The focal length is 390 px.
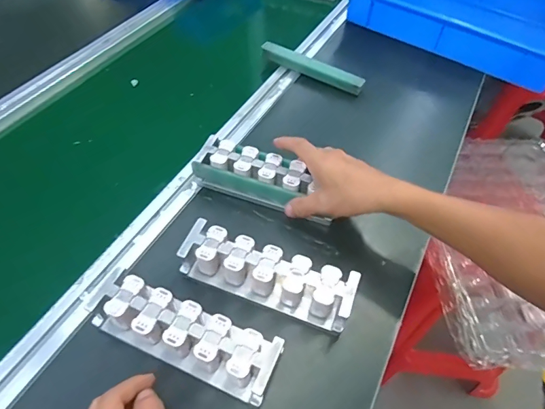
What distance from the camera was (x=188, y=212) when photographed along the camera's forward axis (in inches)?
20.21

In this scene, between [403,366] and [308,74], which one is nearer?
[308,74]

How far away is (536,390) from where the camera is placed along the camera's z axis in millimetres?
1071

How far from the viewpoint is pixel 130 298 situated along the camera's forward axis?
0.39 meters

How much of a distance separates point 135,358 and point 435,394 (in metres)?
0.91

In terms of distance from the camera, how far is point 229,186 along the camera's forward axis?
20.74 inches

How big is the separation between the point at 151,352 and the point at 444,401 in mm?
917

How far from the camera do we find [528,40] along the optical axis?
891 mm

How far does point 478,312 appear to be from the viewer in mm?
697

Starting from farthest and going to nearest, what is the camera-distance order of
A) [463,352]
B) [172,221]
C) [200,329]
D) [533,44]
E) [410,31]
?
[533,44] → [410,31] → [463,352] → [172,221] → [200,329]

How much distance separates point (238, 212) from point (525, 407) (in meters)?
1.04

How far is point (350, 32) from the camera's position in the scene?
2.700 feet

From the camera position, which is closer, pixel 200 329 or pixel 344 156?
pixel 200 329

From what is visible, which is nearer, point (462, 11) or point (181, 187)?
point (181, 187)

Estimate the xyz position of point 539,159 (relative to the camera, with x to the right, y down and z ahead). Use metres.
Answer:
(0.635, -0.106, 0.932)

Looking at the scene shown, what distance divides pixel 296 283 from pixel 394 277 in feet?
0.43

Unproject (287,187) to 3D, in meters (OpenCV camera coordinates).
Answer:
(0.018, -0.022, 0.491)

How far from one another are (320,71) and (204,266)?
0.42 meters

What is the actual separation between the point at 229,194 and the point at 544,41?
824 millimetres

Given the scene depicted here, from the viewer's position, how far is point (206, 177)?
0.52 m

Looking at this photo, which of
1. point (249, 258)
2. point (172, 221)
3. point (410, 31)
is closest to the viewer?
point (249, 258)

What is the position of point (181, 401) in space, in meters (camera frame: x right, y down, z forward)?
(-0.086, 0.186, 0.371)

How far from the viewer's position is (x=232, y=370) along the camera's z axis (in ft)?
1.15
